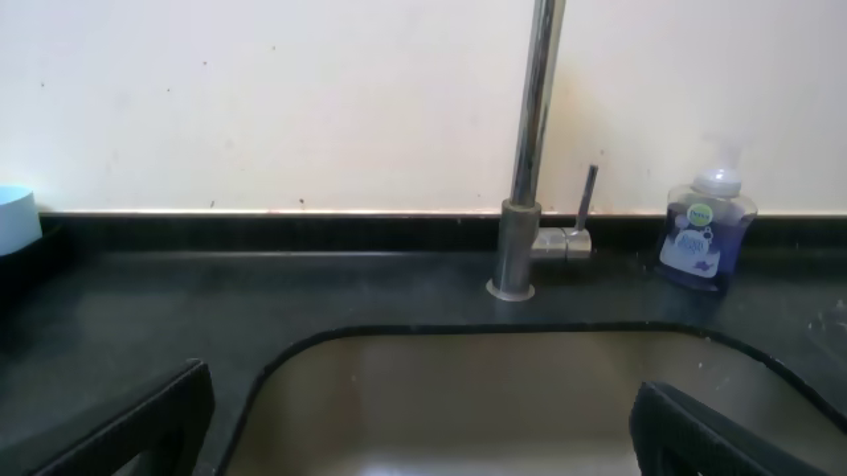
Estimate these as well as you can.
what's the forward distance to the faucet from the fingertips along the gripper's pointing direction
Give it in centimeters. 28.6
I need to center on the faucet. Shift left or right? right
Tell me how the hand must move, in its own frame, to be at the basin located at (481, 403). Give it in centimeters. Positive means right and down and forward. 5.3, 25.9, 21.9
